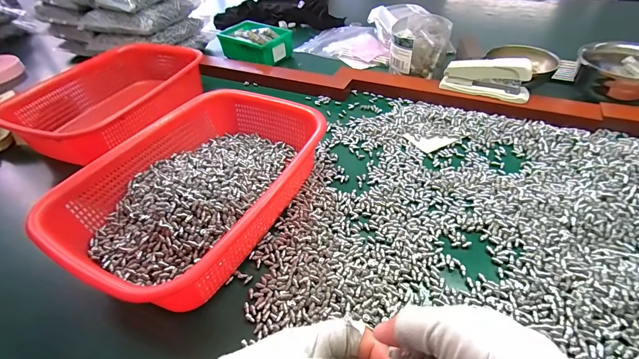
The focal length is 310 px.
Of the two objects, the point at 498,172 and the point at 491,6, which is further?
the point at 491,6

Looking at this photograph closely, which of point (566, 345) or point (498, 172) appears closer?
point (566, 345)

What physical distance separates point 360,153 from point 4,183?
0.56 m

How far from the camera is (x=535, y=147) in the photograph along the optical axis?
41.6 centimetres

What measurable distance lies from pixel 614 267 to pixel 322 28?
0.76 m

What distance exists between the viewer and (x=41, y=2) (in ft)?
2.31

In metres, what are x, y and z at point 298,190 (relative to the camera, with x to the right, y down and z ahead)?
(-0.026, 0.014, 0.388)

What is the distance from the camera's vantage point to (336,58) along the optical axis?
27.05 inches

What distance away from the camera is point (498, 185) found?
37.0cm

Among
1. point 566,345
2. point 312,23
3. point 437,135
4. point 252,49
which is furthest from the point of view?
point 312,23

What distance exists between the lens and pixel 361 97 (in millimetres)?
563

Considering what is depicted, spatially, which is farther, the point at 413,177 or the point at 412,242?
the point at 413,177

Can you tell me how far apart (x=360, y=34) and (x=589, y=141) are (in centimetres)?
51.2

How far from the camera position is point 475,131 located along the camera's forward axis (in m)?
0.45

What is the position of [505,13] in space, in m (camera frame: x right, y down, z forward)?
(0.477, -0.427, 0.799)

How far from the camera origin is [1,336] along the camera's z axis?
0.30m

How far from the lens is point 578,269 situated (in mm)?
287

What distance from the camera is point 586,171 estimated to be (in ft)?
1.23

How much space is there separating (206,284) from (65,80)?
0.50m

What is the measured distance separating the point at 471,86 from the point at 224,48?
52.3cm

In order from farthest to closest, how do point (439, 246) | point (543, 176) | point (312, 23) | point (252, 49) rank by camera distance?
1. point (312, 23)
2. point (252, 49)
3. point (543, 176)
4. point (439, 246)

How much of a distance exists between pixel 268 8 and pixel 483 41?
1.915 ft

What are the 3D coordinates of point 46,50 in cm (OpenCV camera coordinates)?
(-97.1, -45.7, 110.7)
